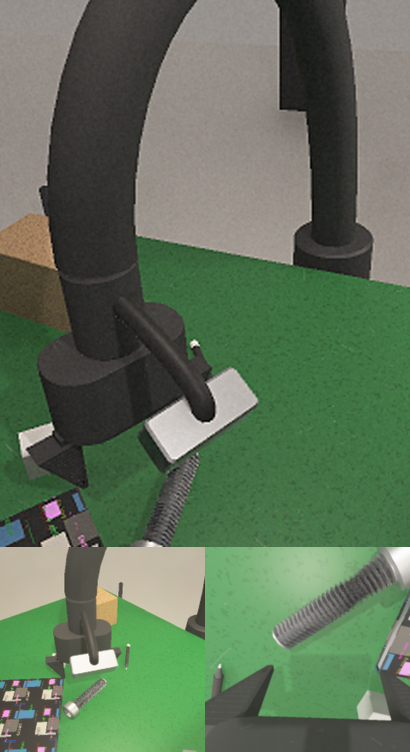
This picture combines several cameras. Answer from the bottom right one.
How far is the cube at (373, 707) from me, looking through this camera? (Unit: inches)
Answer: Around 5.7 inches
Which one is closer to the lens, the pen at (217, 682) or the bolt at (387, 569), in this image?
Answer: The bolt
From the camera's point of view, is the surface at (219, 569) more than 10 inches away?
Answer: Nope
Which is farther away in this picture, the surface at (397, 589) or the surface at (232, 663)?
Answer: The surface at (232, 663)
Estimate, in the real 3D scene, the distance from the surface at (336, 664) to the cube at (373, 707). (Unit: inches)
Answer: Around 2.0 inches
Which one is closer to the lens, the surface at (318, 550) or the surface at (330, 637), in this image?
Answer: The surface at (318, 550)
